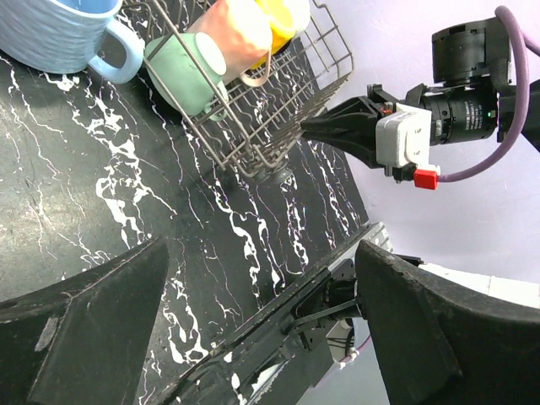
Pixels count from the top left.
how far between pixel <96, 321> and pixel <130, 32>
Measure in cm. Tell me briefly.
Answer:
Pixel <130, 32> lies at a distance from pixel <96, 321> of about 29.2 centimetres.
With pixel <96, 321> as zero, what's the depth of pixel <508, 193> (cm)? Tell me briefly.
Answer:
Pixel <508, 193> is farther from the camera than pixel <96, 321> by 50.9 centimetres.
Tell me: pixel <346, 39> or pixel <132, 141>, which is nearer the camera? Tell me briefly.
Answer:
Between pixel <346, 39> and pixel <132, 141>, the one more in the foreground is pixel <132, 141>.
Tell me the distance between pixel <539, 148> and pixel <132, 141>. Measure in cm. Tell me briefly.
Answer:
Measured point to point, pixel <539, 148> and pixel <132, 141> are 41.4 centimetres apart.
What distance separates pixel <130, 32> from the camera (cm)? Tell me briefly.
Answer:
The range from the camera to pixel <130, 32> is 29.8 centimetres.
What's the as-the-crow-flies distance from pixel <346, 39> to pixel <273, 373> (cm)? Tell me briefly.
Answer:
Taking depth into account, pixel <346, 39> and pixel <273, 373> are 64.7 centimetres apart.
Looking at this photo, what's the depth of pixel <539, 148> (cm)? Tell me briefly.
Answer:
The camera sees pixel <539, 148> at a depth of 31.7 centimetres.
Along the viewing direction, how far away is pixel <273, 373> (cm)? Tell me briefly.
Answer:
The camera sees pixel <273, 373> at a depth of 42.3 centimetres.
